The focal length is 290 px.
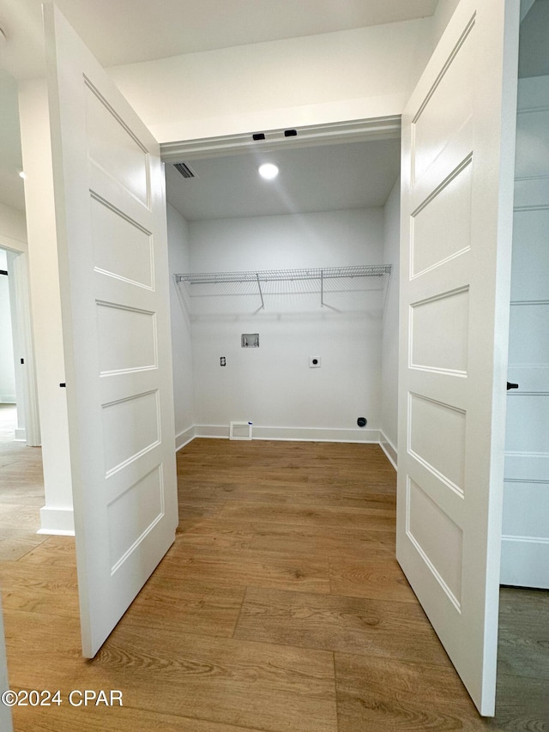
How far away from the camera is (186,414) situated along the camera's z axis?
124 inches

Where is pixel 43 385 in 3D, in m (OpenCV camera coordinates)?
(-1.32, 0.11, 1.63)

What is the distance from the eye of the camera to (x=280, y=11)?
4.00 ft

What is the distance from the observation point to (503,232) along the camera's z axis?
2.35 ft

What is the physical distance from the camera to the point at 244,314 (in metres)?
3.18

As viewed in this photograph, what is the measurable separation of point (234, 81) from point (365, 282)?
202 centimetres

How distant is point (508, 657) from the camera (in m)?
0.97

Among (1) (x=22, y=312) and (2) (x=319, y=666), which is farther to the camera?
(1) (x=22, y=312)

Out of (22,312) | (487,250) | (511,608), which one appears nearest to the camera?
(487,250)

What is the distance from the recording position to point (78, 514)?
902mm

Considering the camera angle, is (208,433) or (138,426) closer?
(138,426)

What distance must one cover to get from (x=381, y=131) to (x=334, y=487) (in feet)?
7.05

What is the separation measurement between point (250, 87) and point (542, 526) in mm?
2368

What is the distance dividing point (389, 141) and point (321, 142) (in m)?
0.90

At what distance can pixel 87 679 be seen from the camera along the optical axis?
0.90 metres

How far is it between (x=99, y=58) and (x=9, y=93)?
647 mm

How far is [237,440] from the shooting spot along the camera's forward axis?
3.22m

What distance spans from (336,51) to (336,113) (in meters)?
0.29

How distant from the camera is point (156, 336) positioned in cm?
139

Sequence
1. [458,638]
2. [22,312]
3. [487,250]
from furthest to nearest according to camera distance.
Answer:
[22,312]
[458,638]
[487,250]

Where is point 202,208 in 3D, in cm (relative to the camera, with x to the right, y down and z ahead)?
(-72, -159, 289)

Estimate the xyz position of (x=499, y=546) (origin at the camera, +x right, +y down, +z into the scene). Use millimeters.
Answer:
(586, 468, 745)
